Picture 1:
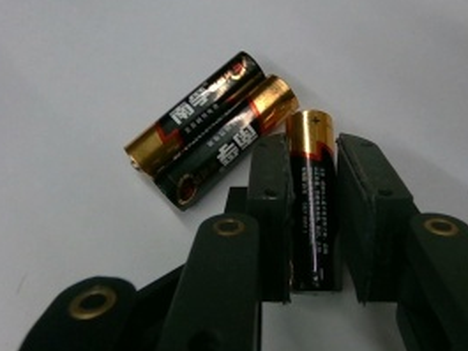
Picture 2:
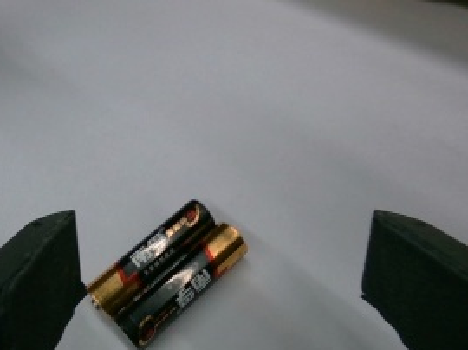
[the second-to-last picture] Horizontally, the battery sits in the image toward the right.
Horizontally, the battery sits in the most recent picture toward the left.
